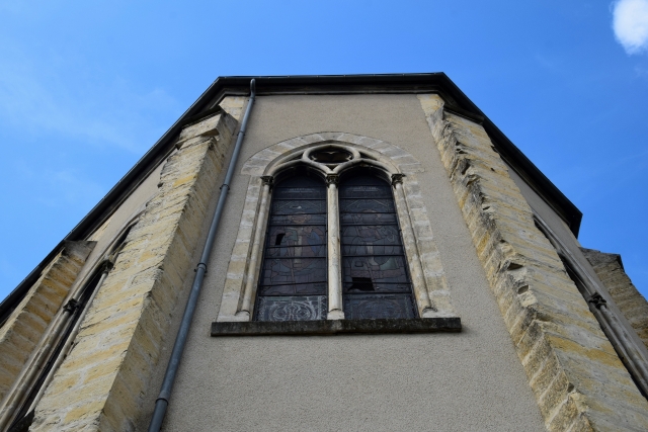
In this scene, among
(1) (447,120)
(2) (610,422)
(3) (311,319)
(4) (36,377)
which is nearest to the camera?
(2) (610,422)

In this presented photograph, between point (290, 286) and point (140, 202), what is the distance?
372cm

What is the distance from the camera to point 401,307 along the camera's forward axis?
5.48 meters

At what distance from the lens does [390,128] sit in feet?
27.0

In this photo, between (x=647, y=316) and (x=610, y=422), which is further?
(x=647, y=316)

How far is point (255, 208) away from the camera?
6.54 meters

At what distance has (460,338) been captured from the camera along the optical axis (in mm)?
4723

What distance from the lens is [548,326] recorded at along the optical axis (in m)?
4.39

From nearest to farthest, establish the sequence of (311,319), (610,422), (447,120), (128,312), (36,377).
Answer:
(610,422) → (128,312) → (311,319) → (36,377) → (447,120)

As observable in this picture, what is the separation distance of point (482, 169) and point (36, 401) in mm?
4733

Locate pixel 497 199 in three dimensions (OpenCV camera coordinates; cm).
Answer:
(161, -15, 607)

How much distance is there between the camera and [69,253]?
8.36 meters

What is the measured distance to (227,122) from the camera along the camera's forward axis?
7.96m

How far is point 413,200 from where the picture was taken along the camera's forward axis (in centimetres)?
664

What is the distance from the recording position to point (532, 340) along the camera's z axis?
174 inches

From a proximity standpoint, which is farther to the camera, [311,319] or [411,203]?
[411,203]

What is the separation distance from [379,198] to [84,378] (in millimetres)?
3950

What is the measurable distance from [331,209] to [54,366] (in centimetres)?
309

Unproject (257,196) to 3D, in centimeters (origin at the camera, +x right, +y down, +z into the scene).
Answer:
(-68, -20, 677)

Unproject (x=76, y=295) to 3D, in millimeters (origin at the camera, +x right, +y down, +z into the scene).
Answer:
(-2855, 922, 7559)

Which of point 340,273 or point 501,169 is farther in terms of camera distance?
point 501,169

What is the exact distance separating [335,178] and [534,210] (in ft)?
8.78

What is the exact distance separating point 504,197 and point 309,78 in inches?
166
